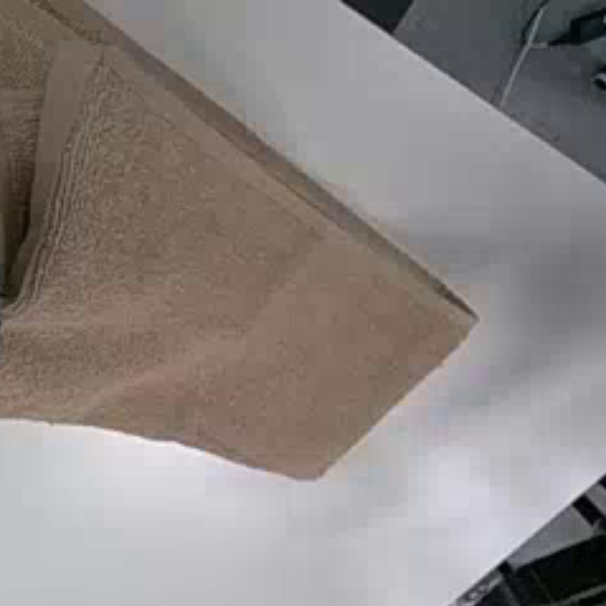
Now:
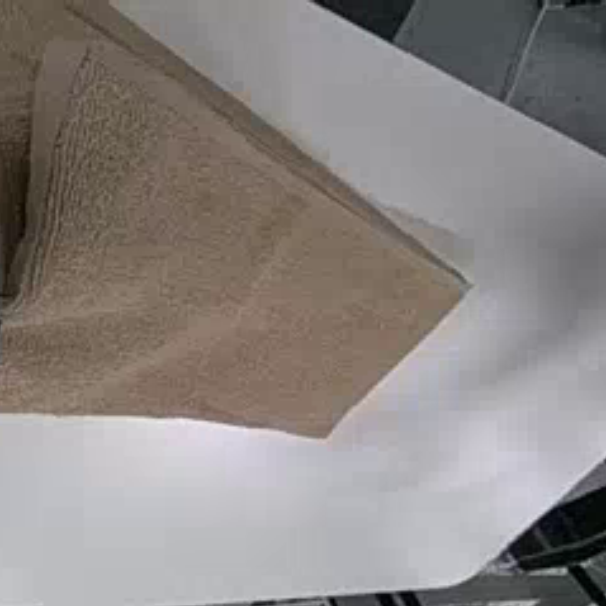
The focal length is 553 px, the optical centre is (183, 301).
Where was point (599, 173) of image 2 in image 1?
[590, 196]
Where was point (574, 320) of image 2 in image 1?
[555, 356]
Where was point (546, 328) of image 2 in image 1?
[526, 363]
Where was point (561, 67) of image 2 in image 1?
[542, 106]
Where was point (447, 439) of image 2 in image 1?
[416, 479]
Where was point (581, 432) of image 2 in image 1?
[557, 476]
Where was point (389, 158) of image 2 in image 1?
[364, 160]
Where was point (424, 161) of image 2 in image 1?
[403, 166]
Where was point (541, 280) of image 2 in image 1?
[523, 310]
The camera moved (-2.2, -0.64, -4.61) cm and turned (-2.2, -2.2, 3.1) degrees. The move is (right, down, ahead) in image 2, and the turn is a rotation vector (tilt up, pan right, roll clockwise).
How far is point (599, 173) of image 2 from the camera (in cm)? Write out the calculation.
Match in image 1: (590, 196)
Lens distortion: small
Without the rotation = (590, 196) rotated by (2.2, 2.2, -3.1) degrees = (620, 147)
Disparity in y = 147 − 173 = -26 px
Pixels from centre = 147 − 301 = -154 px
Depth = (focal length × move down − pixels from centre × move ahead) ÷ disparity = (553 × (-0.64) − (-154) × (-4.61)) ÷ (-26) = (-353.92 − 709.94) ÷ (-26) = -1063.86 ÷ (-26) = 40.9 cm
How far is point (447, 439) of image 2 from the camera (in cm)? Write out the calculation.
Match in image 1: (416, 479)
Lens distortion: small
Without the rotation = (416, 479) rotated by (2.2, 2.2, -3.1) degrees = (447, 445)
Disparity in y = 445 − 439 = 6 px, too small to triangulate
Estimated depth ≈ 57.0 cm
